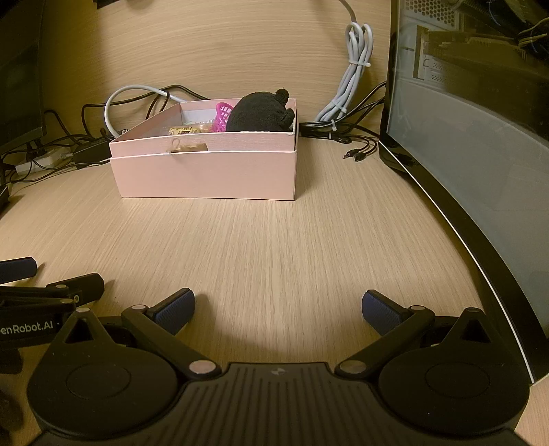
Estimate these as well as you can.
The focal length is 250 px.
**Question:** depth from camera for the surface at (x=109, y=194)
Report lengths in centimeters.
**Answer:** Looks like 25.6 centimeters.

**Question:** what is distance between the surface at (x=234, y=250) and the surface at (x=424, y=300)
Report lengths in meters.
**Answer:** Approximately 0.139 meters.

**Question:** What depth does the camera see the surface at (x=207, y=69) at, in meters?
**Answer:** Close to 0.337 meters.

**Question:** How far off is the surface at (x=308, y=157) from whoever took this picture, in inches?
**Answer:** It's about 12.6 inches away.

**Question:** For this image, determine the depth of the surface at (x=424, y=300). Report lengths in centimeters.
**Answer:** I'd say 14.7 centimeters.

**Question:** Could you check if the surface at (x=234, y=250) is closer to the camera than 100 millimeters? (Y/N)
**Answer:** N

